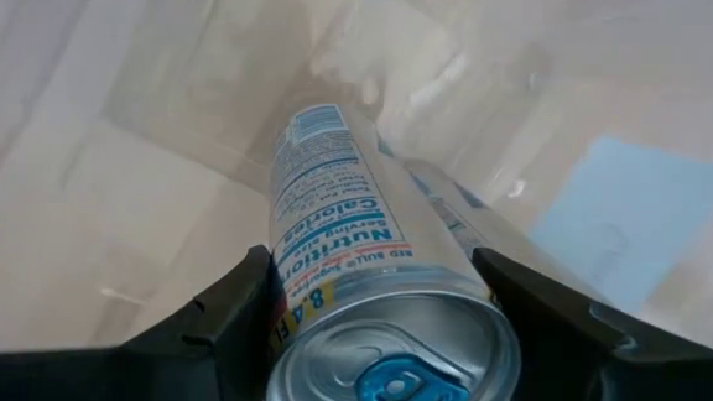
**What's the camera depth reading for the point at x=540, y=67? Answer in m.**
0.224

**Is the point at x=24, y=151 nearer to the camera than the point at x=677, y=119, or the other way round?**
point at x=24, y=151

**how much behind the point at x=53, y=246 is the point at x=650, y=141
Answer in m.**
0.046

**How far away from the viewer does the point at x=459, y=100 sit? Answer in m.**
0.222

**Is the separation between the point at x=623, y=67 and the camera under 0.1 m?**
No

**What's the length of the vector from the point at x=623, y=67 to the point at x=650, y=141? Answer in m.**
0.054

